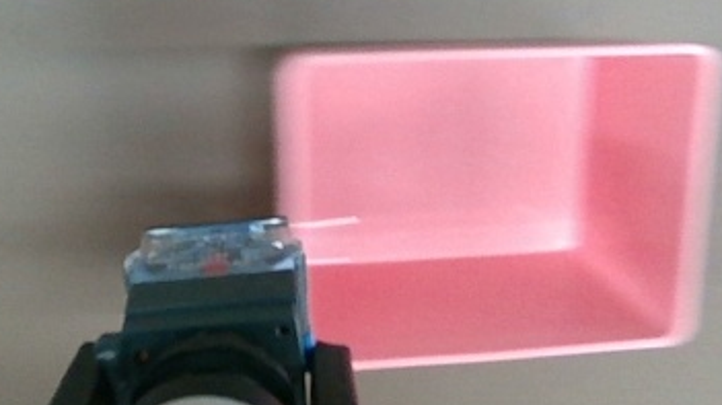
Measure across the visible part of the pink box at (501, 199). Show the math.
Actual size ≈ 12.2 cm
Endpoints: (498, 51), (506, 359)
Size in the image = sqrt((506 - 498)^2 + (359 - 51)^2) = 308 px
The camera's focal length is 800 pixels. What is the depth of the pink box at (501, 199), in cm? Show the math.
Distance = focal length * actual size / size in the image = 800 * 12.2 / 308 = 31.7 cm
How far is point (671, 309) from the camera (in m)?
0.285
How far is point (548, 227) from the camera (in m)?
0.346
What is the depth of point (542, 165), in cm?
34.0
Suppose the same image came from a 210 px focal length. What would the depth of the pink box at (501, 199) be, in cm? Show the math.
Distance = focal length * actual size / size in the image = 210 * 12.2 / 308 = 8.3 cm
